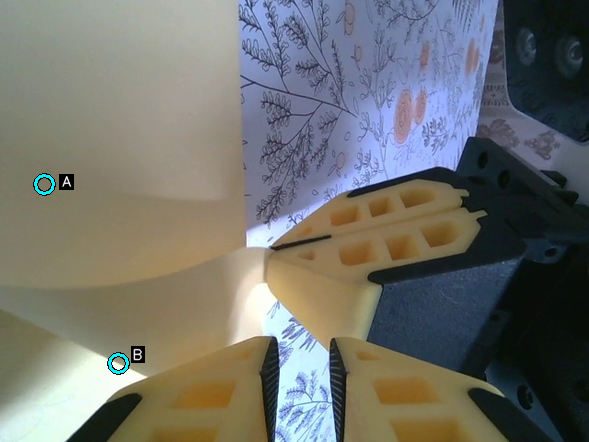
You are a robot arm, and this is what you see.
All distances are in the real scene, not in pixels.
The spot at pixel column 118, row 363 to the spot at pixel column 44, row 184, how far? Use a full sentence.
Measured point to point, the spot at pixel column 118, row 363 and the spot at pixel column 44, row 184 are 5.5 centimeters apart.

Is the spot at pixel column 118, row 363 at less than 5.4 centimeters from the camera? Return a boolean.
false

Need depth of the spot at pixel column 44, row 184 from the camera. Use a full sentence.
In camera coordinates, the spot at pixel column 44, row 184 has a depth of 7.7 centimeters.

